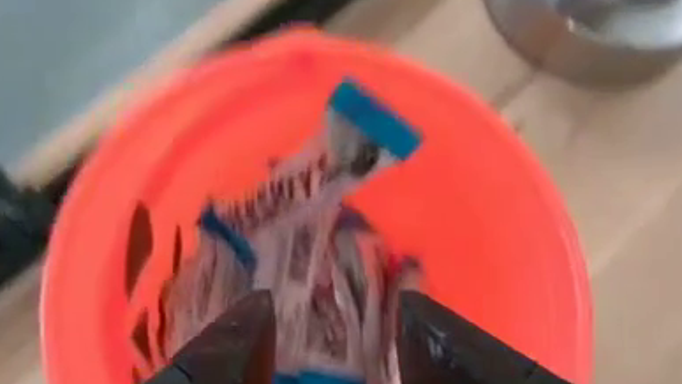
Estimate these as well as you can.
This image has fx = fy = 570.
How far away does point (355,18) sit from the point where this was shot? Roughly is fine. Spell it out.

Thirty-one centimetres

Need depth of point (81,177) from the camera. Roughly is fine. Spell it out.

Fifteen centimetres

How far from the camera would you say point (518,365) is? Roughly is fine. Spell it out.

Eight centimetres

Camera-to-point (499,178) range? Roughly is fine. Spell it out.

Eighteen centimetres

